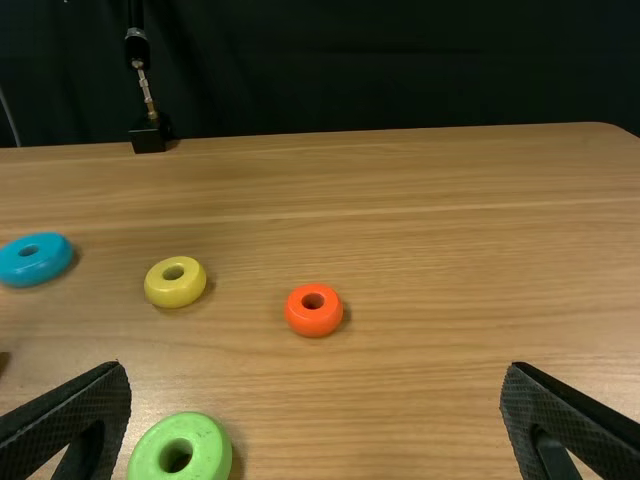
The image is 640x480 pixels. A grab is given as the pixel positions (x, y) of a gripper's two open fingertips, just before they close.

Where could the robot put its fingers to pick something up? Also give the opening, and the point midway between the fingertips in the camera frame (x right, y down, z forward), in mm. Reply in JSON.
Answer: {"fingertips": [[134, 302], [218, 274]], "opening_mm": 70, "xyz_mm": [-114, 39, 326]}

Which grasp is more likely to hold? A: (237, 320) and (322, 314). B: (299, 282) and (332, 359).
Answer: B

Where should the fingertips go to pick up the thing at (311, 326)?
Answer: [[271, 319], [357, 315]]

